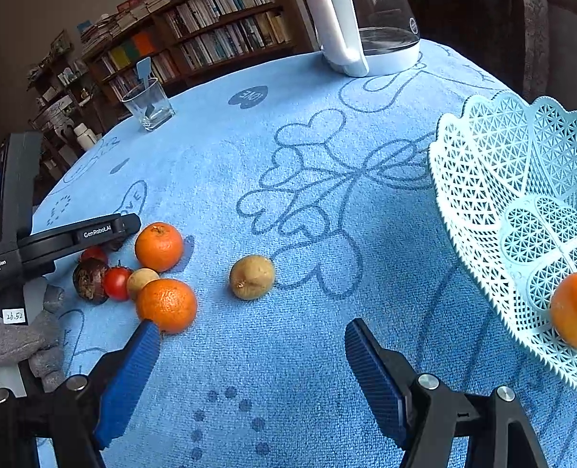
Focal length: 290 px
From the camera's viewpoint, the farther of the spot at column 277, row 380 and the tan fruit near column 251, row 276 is the tan fruit near column 251, row 276.
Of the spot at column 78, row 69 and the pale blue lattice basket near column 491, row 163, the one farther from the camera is the spot at column 78, row 69.
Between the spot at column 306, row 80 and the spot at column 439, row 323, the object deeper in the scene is the spot at column 306, row 80.
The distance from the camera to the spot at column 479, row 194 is 0.165 metres.
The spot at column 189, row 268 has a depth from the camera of 0.211 metres.
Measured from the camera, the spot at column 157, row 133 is 0.403 metres away.
